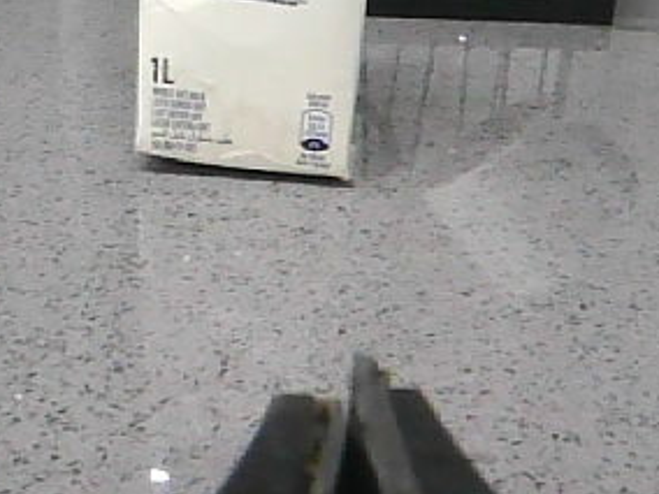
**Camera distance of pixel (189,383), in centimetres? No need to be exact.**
28cm

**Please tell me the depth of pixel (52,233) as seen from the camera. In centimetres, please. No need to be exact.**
34cm

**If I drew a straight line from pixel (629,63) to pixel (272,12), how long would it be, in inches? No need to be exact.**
10in

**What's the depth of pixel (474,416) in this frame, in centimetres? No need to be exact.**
27cm

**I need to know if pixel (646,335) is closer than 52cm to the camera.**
yes

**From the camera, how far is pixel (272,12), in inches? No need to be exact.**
14in

